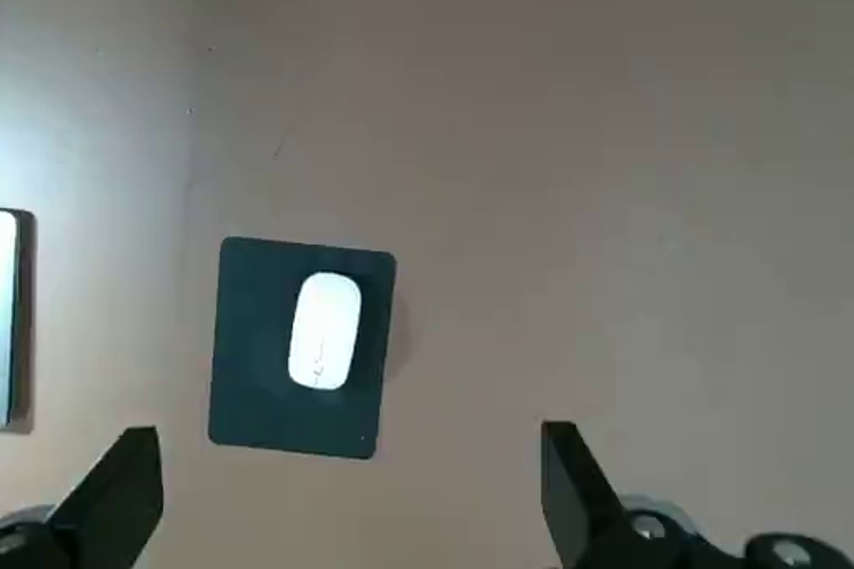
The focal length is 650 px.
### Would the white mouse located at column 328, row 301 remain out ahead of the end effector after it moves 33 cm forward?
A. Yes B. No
A

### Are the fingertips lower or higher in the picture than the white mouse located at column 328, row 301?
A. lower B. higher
A

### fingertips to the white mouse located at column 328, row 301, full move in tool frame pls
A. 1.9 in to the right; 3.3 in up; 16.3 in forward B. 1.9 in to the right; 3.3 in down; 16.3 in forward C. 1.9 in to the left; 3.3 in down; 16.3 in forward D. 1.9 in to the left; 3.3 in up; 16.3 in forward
C

